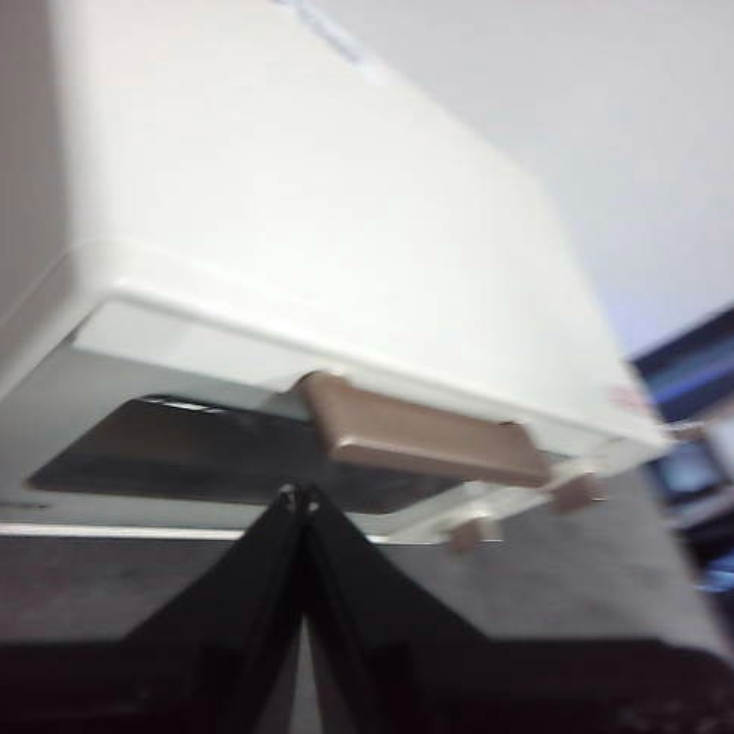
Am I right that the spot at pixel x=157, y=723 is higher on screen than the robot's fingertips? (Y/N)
N
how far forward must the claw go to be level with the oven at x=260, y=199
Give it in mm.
roughly 112 mm
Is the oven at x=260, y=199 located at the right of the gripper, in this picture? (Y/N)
N
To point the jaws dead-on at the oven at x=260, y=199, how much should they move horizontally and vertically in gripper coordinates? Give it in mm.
14 mm to the left and 45 mm up
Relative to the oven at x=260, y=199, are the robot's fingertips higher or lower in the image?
lower
